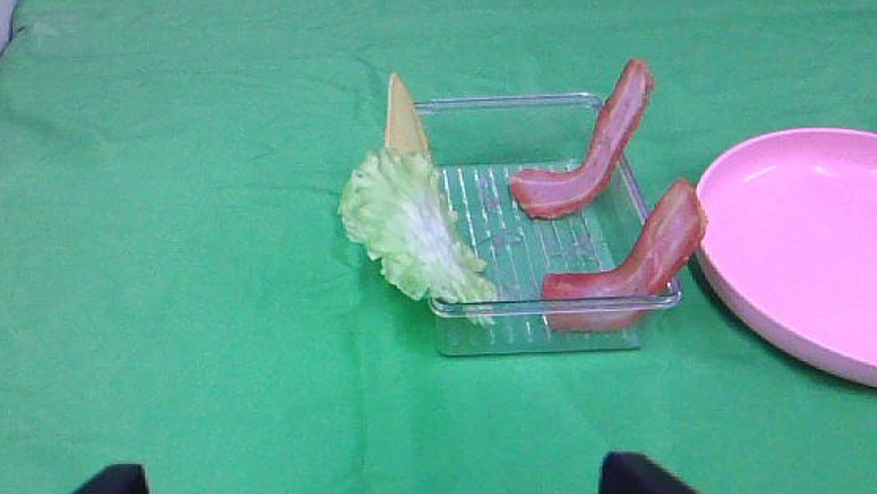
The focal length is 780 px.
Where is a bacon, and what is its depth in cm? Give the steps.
Position in the image: (549, 193)
Edge pixels: (528, 212), (653, 88)
Apparent size = √((653 − 528)² + (212 − 88)²) = 176 px
Actual size ≈ 10.8 cm
Depth = focal length × actual size / apparent size = 780 × 10.8 / 176 = 47.9 cm
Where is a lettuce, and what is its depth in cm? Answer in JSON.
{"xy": [395, 209], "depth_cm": 43.6}
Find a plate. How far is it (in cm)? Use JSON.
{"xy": [787, 254], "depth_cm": 49.3}
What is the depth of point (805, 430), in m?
0.415
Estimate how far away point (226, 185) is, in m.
0.552
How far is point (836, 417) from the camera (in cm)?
42.0
